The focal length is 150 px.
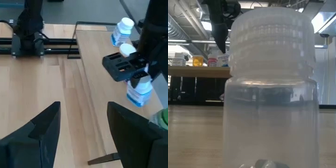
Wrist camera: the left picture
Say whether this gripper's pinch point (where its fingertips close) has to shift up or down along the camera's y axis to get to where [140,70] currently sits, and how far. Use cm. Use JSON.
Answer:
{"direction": "up", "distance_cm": 4.1}

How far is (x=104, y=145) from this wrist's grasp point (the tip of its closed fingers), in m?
0.260

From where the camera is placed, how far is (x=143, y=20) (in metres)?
0.249

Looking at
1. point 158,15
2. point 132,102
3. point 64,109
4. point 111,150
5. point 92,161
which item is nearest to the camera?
point 158,15

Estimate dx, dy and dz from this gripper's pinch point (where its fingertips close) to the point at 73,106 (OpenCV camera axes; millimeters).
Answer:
(-37, 62, 418)

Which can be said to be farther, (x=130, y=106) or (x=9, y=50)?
(x=9, y=50)

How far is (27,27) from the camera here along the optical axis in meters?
0.495

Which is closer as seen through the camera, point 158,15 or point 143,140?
point 143,140

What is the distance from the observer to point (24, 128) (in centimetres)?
6.4

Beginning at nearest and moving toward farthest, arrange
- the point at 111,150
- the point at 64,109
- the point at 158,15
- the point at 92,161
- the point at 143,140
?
the point at 143,140
the point at 158,15
the point at 111,150
the point at 92,161
the point at 64,109

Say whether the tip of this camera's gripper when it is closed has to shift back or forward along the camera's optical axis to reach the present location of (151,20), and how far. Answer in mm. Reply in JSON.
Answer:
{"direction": "forward", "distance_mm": 117}

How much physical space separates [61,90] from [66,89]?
2.3 centimetres

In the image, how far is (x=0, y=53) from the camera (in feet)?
1.829

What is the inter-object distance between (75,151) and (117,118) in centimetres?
41.3

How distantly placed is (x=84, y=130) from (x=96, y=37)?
0.318 metres

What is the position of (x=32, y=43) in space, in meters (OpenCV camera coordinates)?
(-0.203, -0.158, 0.566)

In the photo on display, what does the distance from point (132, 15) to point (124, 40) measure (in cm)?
213.8

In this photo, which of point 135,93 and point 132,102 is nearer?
point 135,93

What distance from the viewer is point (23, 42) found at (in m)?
0.551

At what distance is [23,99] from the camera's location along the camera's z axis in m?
0.493

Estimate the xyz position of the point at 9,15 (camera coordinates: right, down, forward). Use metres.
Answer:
(-0.939, -0.870, 1.790)

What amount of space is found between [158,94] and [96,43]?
1.403 m

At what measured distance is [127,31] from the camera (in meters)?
0.491

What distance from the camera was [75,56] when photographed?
64.9cm

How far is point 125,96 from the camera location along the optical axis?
422 mm

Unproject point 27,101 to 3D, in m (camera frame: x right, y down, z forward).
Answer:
(-0.192, 0.059, 0.495)

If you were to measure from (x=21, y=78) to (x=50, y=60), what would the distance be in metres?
0.145
